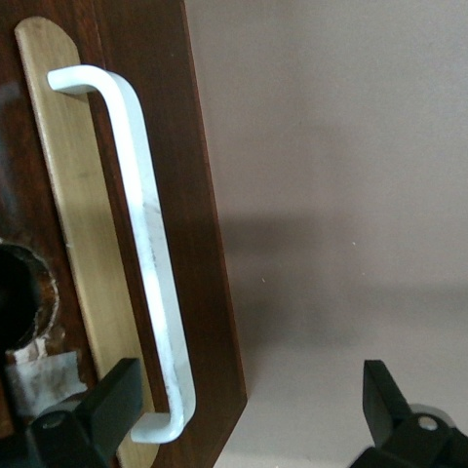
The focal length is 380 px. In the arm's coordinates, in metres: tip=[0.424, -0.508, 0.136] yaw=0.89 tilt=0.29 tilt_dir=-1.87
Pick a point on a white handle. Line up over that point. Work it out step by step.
White handle: at (157, 428)
Where the gripper would land: (312, 279)
Offset right in the picture: about -0.043 m
Offset up in the picture: about -0.023 m
Picture right, in the arm's axes = (cos(yaw), sin(yaw)) = (cos(0.89), sin(0.89)) = (0.629, 0.777)
Picture up, in the arm's axes = (-sin(yaw), cos(yaw)) = (-0.777, 0.629)
Move = offset right * picture right + offset up * picture up = -0.043 * (0.629, 0.777) + (-0.023) * (-0.777, 0.629) = (-0.009, -0.048) m
New position = tip + move = (0.424, -0.508) + (-0.009, -0.048) = (0.415, -0.556) m
Length of the move = sqrt((-0.009)^2 + (-0.048)^2) = 0.049 m
Already lined up (within 0.02 m)? 0.049 >= 0.02, so no
